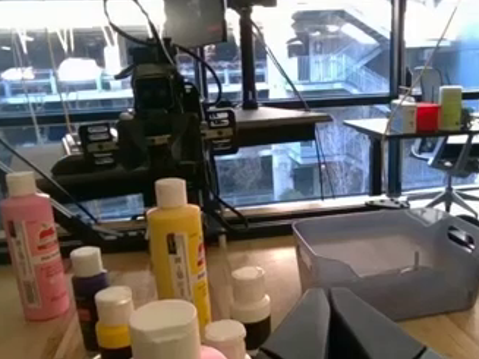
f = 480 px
Q1. In the camera's view, would moving the gripper a little to the right bring it sideways nearer to the white cap located at (164, 320)?
[1] yes
[2] no
A1. 2

Q2. Were the two exactly the same model, which would appear tinier in this gripper's view, the white cap located at (164, 320) or the yellow bottle located at (173, 219)?
[1] the yellow bottle
[2] the white cap
A2. 1

